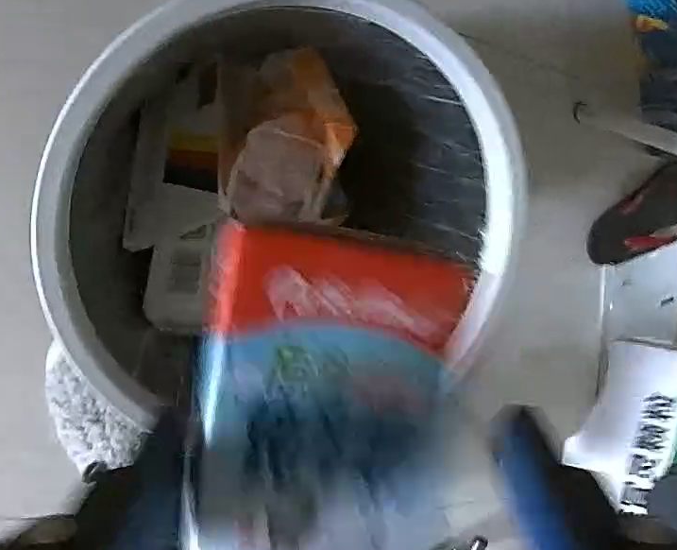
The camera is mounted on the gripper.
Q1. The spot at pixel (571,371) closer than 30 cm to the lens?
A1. No

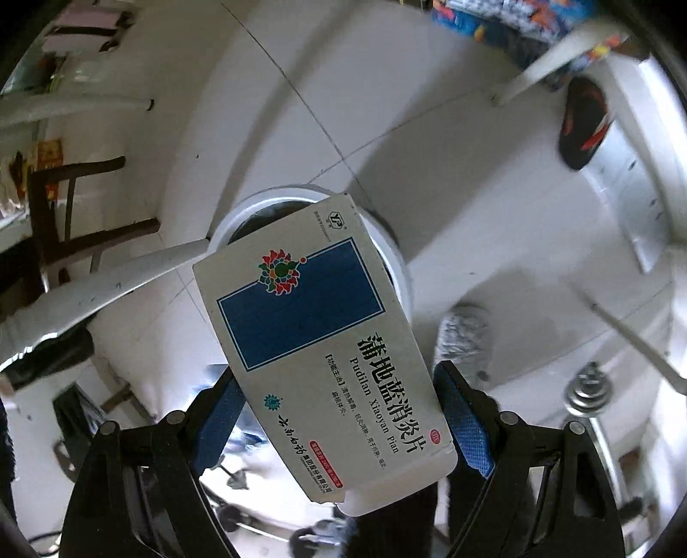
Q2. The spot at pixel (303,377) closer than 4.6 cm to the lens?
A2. No

